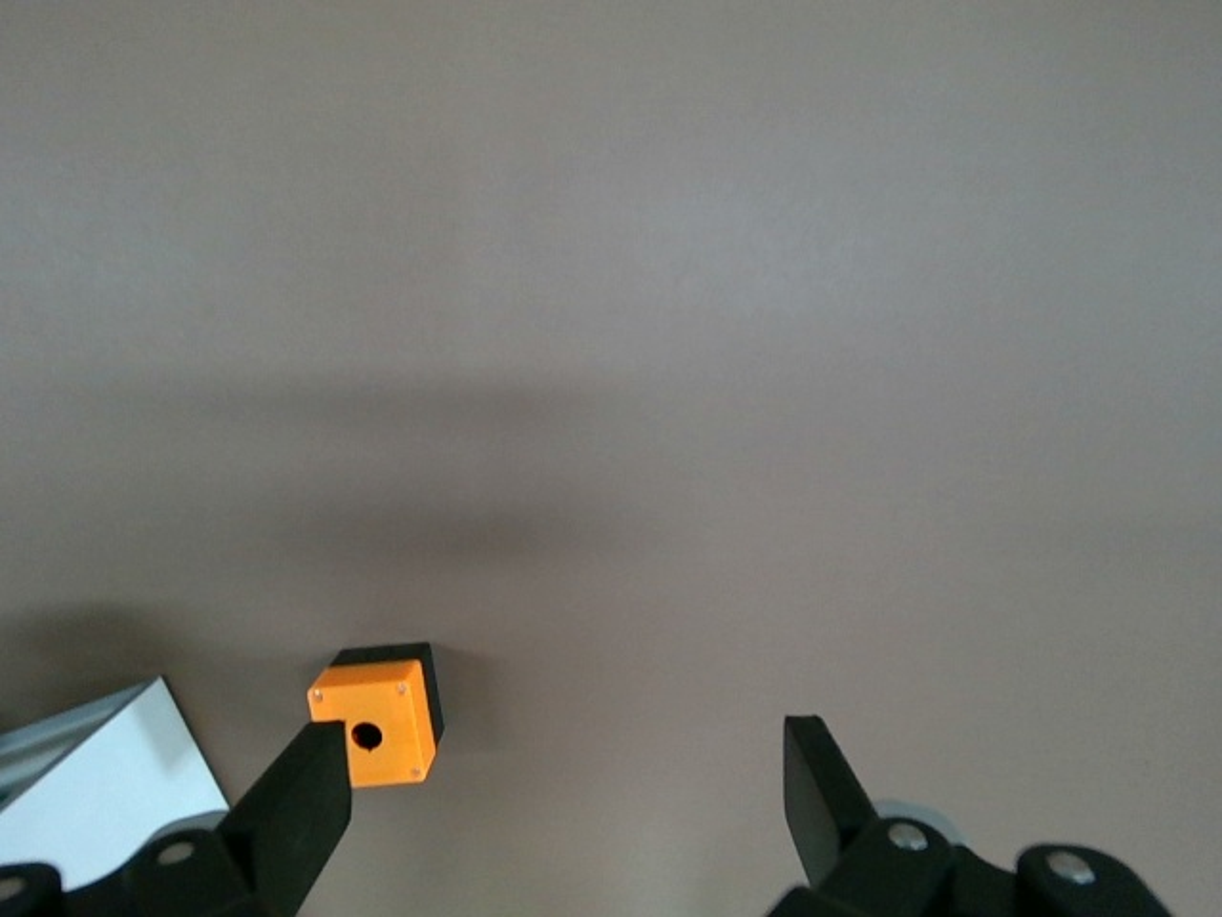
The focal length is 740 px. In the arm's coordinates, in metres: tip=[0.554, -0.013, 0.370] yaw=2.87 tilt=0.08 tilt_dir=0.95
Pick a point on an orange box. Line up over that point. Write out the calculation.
Orange box: pixel (382, 713)
Going straight down, the gripper lands at: (608, 447)
Gap right in the picture ≈ -0.156 m
Gap up in the picture ≈ -0.176 m
Picture right, in the arm's axes = (cos(yaw), sin(yaw)) = (cos(2.87), sin(2.87)) = (-0.963, 0.268)
Picture up, in the arm's axes = (-sin(yaw), cos(yaw)) = (-0.268, -0.963)
Move = gap right · picture right + gap up · picture up = -0.156 · (-0.963, 0.268) + (-0.176) · (-0.268, -0.963) = (0.197, 0.128) m
Target = tip + move = (0.554, -0.013) + (0.197, 0.128) = (0.751, 0.115) m
Distance to move = √(0.197² + 0.128²) = 0.235 m
Already lined up (within 0.02 m)? 0.235 ≥ 0.02, so no
